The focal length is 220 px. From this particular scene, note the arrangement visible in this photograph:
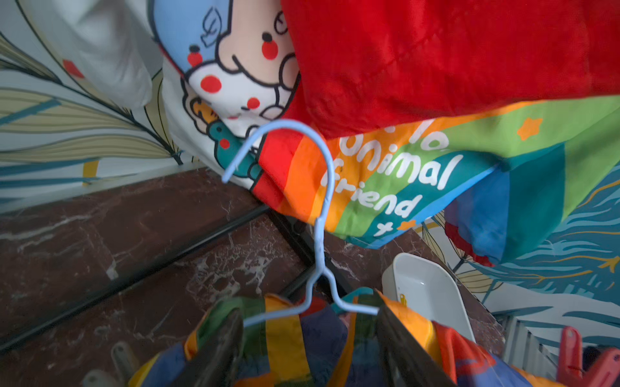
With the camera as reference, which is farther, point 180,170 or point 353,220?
point 180,170

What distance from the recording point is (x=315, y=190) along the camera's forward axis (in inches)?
8.69

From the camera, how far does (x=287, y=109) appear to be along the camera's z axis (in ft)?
0.47

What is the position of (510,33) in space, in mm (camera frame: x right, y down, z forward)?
(67, -50, 72)

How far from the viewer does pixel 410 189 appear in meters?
0.22

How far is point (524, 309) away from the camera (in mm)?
560

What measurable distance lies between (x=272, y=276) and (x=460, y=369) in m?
0.34

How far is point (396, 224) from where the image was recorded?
0.26 m

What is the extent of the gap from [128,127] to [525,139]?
0.55 meters

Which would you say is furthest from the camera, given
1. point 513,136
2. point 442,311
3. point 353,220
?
point 442,311

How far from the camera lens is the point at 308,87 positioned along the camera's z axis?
0.12m

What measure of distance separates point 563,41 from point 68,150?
0.56m

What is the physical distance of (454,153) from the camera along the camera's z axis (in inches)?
7.42

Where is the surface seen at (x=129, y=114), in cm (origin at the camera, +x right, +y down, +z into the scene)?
(-31.5, -12.9, 38.0)

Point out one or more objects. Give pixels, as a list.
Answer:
- light blue hanger (322,214)

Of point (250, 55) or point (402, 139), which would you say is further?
point (402, 139)

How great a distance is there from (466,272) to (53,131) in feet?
3.15

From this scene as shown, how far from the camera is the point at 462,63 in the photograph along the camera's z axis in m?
0.08
